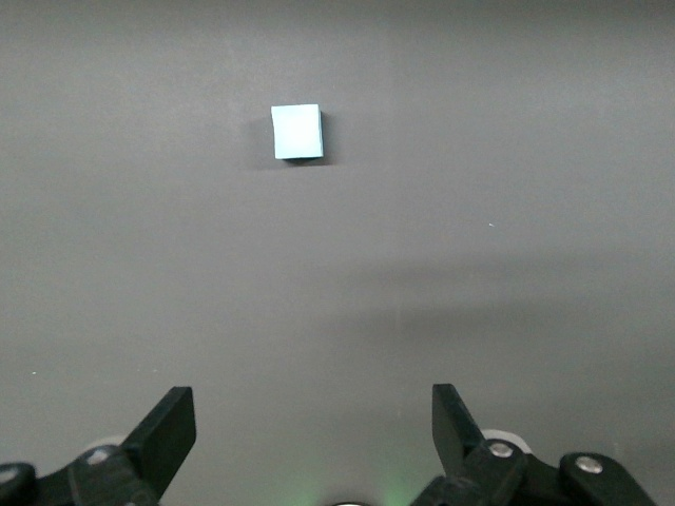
(1) Given the gripper's current pointing direction, how far ahead of the fingertips is the pale blue block in cm? Use a full sentence.
Solution: The approach-axis offset between the TCP and the pale blue block is 35.1cm.
(2) Compute the lateral displacement of the pale blue block from the center of the fingertips. In cm, please. Use a full sentence.
Solution: The lateral shift required before the jaws line up with the pale blue block is 4.4cm left.
(3) For the tool to point directly at the pale blue block, does it move up or down in the camera picture? Use a full sentence.
Solution: For pointing at the pale blue block, the required shift in the wrist image is up.
